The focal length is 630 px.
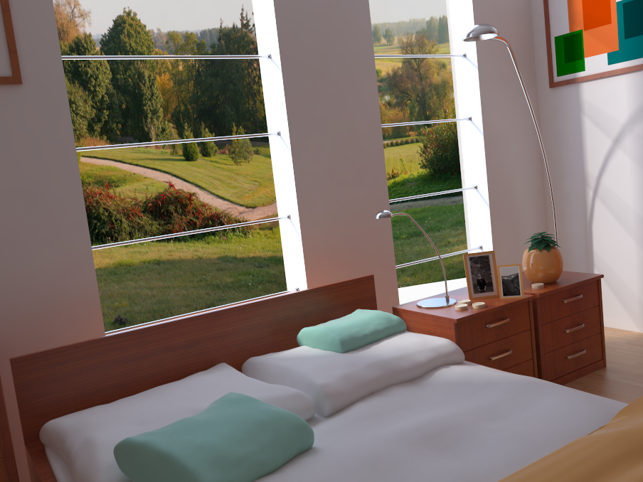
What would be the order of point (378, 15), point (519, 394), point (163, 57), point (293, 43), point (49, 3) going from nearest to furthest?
point (519, 394), point (49, 3), point (163, 57), point (293, 43), point (378, 15)

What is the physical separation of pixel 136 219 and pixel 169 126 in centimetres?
72

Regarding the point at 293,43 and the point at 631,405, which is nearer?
the point at 631,405

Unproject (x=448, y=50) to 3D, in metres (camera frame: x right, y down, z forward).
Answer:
(1.05, -1.57, 5.22)

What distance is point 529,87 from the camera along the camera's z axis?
3567mm

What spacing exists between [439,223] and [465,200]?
70.5 inches

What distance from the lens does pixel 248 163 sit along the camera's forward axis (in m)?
4.85

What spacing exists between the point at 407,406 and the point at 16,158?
1.55 m

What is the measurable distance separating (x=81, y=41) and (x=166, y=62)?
59cm

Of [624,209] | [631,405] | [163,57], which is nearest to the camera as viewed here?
[631,405]

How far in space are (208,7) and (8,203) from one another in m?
2.97

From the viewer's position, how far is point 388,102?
5162mm

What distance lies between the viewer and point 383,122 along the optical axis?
517 centimetres

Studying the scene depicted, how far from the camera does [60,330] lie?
89.1 inches

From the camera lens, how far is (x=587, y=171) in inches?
135

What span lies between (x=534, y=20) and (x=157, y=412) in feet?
9.70

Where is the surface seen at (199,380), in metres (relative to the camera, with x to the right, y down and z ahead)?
(-0.40, 0.46, 2.06)

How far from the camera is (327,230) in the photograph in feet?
9.40

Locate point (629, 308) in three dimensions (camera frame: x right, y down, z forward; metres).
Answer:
(1.62, 0.36, 3.34)

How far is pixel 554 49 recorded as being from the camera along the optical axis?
3.46 metres

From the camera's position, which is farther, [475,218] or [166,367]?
[475,218]

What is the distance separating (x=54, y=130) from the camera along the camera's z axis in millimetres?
2229

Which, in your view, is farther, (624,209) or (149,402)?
(624,209)
